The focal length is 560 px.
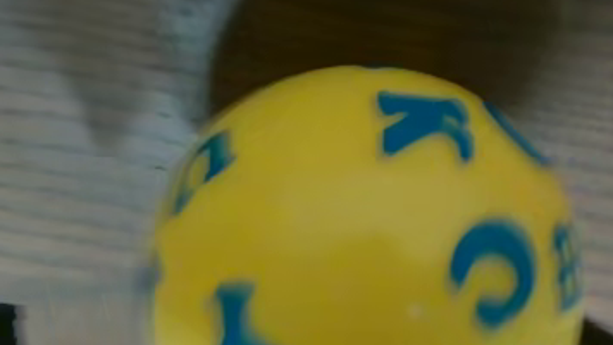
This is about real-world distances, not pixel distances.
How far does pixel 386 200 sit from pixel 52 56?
71mm

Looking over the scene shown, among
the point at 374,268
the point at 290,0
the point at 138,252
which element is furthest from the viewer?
the point at 138,252

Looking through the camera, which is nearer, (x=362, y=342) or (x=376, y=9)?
(x=362, y=342)

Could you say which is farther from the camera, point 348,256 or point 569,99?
point 569,99

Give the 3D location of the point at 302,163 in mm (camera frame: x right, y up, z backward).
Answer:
(-1, 1, -68)

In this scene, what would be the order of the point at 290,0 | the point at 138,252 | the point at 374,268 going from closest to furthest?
the point at 374,268 → the point at 290,0 → the point at 138,252

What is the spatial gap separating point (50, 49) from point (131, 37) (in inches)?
0.63

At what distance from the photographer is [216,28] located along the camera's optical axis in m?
0.10

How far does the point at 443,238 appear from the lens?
0.07 m

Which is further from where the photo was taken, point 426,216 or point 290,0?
point 290,0

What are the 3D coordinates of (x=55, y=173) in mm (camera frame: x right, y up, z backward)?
(-55, 0, -120)

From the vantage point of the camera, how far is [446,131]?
7.0 cm

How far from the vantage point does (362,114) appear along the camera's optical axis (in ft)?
0.23

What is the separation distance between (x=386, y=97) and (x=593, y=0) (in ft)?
0.16

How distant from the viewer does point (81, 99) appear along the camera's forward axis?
10.7 cm

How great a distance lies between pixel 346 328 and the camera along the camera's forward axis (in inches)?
2.54

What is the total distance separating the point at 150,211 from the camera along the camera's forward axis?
12.8cm

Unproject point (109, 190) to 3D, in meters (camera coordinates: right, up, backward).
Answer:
(-0.044, -0.004, -0.123)

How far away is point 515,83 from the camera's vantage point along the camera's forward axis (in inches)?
4.17

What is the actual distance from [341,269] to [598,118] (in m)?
0.07

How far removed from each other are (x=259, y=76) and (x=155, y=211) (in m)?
0.04

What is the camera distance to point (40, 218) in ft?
0.42
